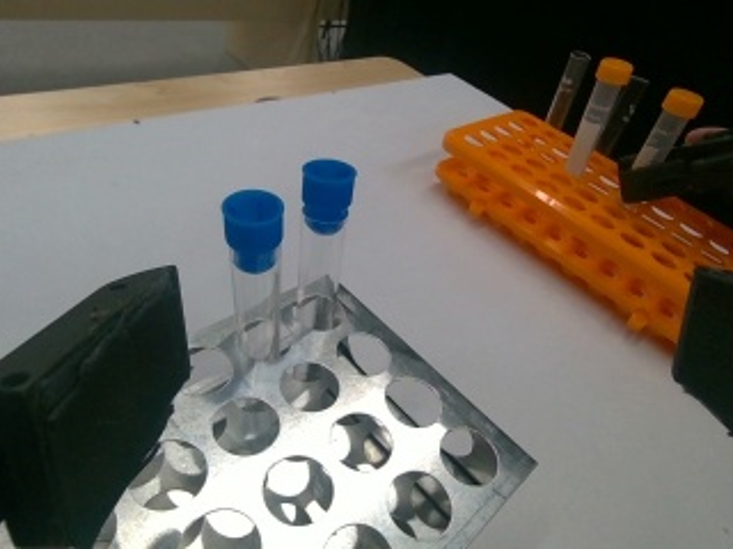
Prompt: Which is safer from a crop that removes the top part of the photo, the blue-capped tube @ (250, 207) or the orange-capped tube @ (615, 72)?
(A) the blue-capped tube (B) the orange-capped tube
Response: (A)

Prompt: If this were one lens of a stereo pair, which would show the larger disparity between left and right images: the blue-capped tube @ (250, 207) or the orange-capped tube @ (615, 72)?
(A) the blue-capped tube (B) the orange-capped tube
Response: (A)

Prompt: If this photo were flipped top-to-bottom, would the blue-capped tube @ (250, 207) be to the right or left of the orange-capped tube @ (615, 72)?
(A) left (B) right
Response: (A)

Prompt: Does reaching the orange-capped tube @ (615, 72) with the camera take a longer move than reaching the blue-capped tube @ (250, 207)?
(A) yes (B) no
Response: (A)

Prompt: Measuring how far the orange cap @ (683, 101) is from the blue-capped tube @ (250, 207), with the tape's end hooked on the blue-capped tube @ (250, 207), which way does the tape run across the photo: left or right?
(A) right (B) left
Response: (A)

